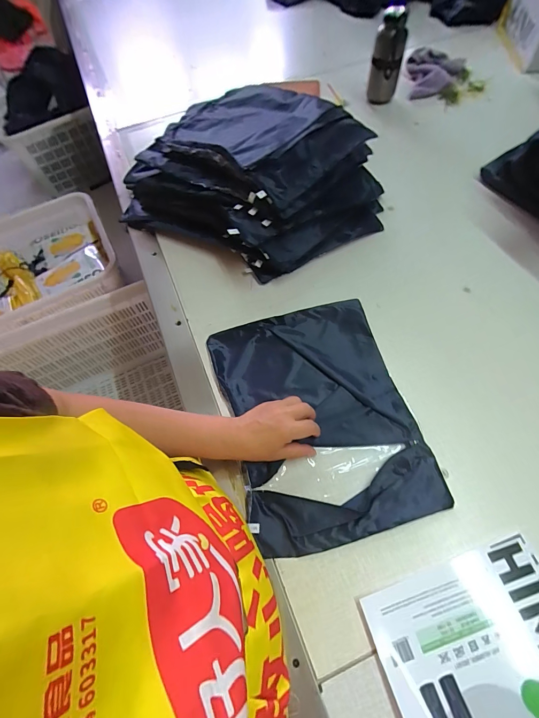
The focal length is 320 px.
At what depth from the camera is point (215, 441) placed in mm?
395

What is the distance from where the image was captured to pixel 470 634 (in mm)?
349

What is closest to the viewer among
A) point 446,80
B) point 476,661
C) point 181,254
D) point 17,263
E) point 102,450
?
point 102,450

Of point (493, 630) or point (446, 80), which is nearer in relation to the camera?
point (493, 630)

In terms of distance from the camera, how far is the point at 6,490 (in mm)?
166

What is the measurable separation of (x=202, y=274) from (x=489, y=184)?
63.3cm

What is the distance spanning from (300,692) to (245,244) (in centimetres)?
66.7

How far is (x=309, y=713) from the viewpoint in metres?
0.418

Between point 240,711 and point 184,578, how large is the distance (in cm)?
7.0

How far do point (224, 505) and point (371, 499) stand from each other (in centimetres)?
19.3

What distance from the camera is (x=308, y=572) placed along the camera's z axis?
0.389 metres

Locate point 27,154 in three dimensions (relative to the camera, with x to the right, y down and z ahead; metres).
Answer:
(-1.290, -1.093, 1.707)

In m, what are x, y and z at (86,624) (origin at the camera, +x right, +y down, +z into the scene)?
(-0.083, 0.120, 0.144)

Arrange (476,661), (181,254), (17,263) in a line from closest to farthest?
1. (476,661)
2. (181,254)
3. (17,263)

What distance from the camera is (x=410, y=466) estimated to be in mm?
429

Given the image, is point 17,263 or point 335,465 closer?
point 335,465

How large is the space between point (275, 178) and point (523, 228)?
0.523m

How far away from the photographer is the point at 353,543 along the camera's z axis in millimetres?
400

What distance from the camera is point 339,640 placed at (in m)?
0.358

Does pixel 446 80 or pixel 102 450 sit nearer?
pixel 102 450

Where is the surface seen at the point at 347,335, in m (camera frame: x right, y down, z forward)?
(0.128, -0.039, 0.528)

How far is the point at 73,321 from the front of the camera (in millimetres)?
1158

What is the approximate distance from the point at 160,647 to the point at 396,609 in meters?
0.308
